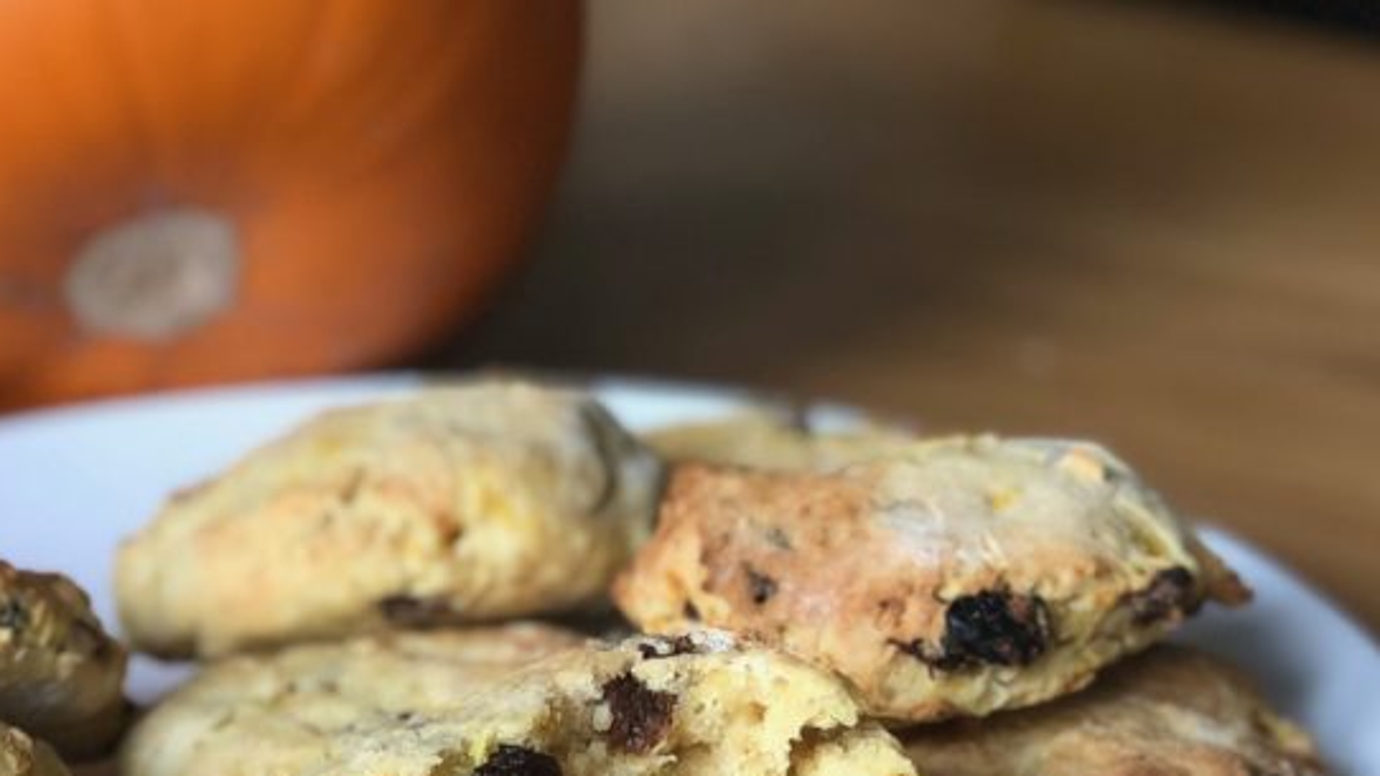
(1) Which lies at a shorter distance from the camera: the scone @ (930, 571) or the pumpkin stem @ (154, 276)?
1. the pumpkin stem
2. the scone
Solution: 2
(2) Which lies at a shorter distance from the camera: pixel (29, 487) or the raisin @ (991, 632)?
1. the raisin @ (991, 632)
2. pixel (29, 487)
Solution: 1
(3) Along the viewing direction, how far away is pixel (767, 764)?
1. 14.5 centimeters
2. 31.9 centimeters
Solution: 2
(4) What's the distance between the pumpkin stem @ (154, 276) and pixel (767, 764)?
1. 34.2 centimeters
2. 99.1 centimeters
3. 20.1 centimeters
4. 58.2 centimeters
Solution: 3
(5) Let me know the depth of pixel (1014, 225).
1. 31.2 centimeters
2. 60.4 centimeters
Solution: 2
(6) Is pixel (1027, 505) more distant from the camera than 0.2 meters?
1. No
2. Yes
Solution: 2
